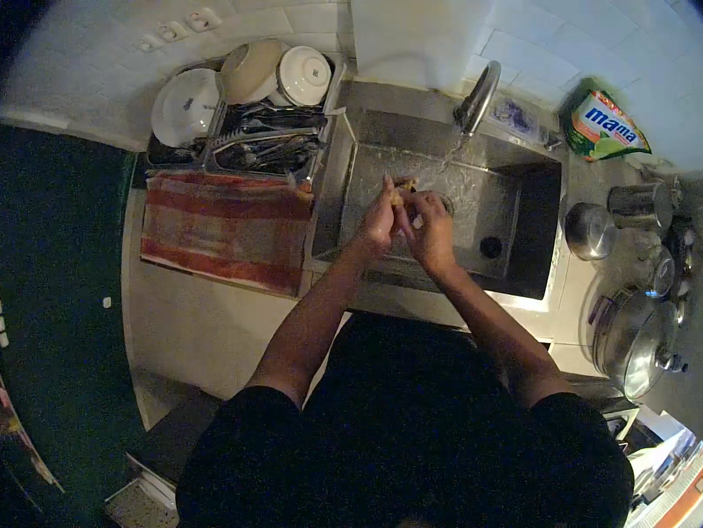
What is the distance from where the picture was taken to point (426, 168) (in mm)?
729

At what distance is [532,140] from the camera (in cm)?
48.2

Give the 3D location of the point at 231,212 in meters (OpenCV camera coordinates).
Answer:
(-0.262, -0.113, 0.541)

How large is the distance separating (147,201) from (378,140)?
2.278ft

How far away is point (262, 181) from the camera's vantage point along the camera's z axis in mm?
514

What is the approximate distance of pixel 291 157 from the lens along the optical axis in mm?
487

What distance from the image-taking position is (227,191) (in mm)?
532

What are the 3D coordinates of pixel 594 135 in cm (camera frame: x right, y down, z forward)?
(53.7, -29.9, 36.8)

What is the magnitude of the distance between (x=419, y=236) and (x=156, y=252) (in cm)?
67.3

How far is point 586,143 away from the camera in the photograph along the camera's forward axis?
41.2 cm

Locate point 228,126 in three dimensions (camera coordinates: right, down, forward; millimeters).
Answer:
(-271, -295, 487)

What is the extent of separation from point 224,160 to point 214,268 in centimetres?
24.6

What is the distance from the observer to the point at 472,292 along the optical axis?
0.407 m

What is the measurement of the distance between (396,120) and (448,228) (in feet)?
1.477

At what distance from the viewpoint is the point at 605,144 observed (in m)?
0.363

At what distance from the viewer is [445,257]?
41.6cm
